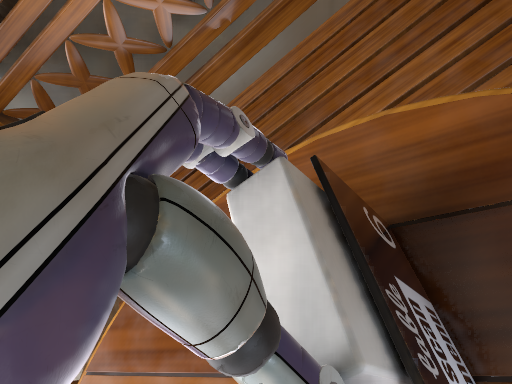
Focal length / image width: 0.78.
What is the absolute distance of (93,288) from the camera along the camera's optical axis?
0.066m

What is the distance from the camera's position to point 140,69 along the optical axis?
3.320 ft

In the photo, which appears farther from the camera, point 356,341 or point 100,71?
point 100,71

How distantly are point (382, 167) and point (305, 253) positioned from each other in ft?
0.560

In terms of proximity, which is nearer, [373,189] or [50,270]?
[50,270]

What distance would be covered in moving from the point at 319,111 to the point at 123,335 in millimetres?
558

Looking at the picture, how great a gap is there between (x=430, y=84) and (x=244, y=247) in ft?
2.183

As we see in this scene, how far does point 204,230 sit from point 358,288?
0.325 ft

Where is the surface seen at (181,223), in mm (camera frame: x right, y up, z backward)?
(-15, -7, -83)

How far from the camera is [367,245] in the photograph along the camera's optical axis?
0.189m

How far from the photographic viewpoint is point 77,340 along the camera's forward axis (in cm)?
6.5

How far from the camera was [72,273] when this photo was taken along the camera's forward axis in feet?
0.202

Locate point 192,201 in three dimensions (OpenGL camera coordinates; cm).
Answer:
(-1.4, -0.2, -8.8)

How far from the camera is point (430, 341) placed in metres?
0.181

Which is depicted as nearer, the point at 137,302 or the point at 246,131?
the point at 137,302

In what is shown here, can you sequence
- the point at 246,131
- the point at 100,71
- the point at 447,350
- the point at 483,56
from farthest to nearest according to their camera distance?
the point at 100,71
the point at 483,56
the point at 447,350
the point at 246,131

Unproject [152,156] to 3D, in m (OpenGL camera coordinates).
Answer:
(-0.024, 0.008, -0.094)

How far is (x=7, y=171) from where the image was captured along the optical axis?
6.2 centimetres

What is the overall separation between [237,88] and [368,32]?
1.362 ft

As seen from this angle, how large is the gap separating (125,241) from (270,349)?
5.1 centimetres

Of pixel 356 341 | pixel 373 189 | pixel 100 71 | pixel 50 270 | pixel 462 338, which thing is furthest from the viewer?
pixel 100 71

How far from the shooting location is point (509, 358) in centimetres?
20.8

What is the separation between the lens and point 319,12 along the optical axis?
1.016 meters
